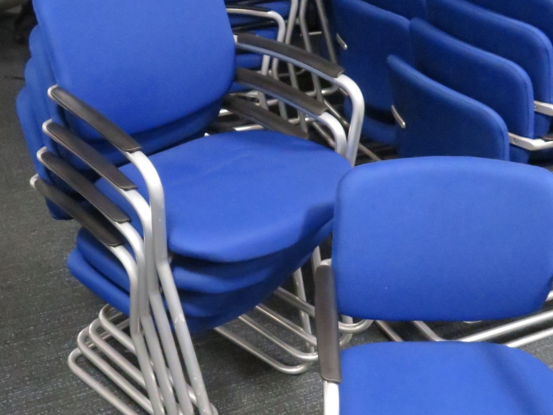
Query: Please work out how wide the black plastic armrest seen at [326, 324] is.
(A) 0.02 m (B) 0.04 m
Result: (B)
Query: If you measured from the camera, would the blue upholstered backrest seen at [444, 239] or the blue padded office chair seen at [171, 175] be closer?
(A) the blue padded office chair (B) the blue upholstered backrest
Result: (B)
